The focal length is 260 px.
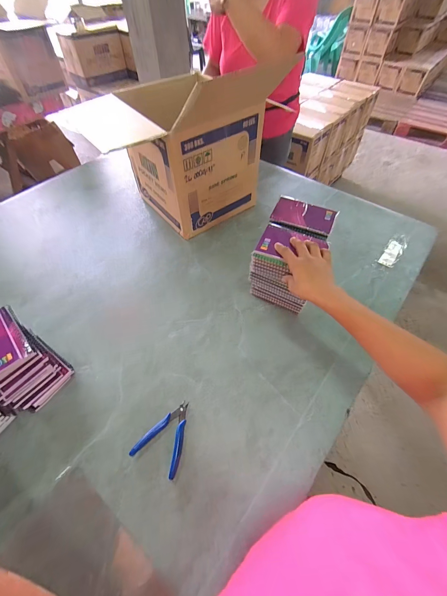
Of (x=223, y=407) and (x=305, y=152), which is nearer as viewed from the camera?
(x=223, y=407)

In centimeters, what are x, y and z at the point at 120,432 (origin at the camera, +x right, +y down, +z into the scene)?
(-19.3, 25.2, 47.9)

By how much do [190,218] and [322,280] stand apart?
1.438 ft

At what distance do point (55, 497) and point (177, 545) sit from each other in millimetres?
219

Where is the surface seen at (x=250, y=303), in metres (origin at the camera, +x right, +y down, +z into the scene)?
(0.066, 0.013, 0.630)

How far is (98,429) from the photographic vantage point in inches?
18.98

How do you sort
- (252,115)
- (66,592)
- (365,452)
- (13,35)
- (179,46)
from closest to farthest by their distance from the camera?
(66,592) < (252,115) < (365,452) < (13,35) < (179,46)

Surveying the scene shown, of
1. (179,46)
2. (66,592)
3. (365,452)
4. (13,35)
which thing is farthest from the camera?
(179,46)

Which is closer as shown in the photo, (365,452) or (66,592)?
(66,592)

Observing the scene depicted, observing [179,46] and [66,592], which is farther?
[179,46]

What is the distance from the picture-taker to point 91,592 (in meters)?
0.36

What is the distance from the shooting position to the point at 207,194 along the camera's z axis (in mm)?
697

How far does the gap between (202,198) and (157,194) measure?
0.539 ft

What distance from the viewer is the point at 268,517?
1.326 ft

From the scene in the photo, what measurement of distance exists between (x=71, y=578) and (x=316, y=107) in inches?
95.78

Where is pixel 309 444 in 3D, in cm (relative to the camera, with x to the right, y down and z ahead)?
(15.5, 26.4, 46.1)

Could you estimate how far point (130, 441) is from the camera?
0.47 m

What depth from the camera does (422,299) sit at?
1632mm

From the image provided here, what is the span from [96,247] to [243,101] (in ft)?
1.82

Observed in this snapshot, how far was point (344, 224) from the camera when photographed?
2.460 ft

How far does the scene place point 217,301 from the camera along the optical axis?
642mm

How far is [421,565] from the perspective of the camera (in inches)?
6.76

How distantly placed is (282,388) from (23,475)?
0.49m
